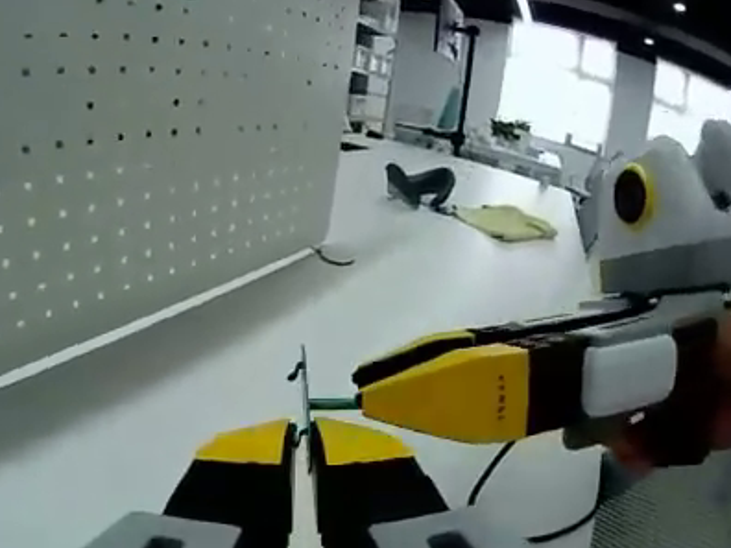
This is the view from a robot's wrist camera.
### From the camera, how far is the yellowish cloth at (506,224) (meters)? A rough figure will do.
~0.85 meters

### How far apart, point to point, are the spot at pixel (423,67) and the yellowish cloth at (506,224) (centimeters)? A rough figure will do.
~490 centimeters

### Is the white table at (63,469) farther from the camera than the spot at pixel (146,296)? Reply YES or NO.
NO

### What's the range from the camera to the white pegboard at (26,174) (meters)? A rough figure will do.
~0.18 meters

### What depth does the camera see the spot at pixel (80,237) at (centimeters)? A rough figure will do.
~23 centimeters

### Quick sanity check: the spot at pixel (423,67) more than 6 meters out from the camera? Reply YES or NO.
NO

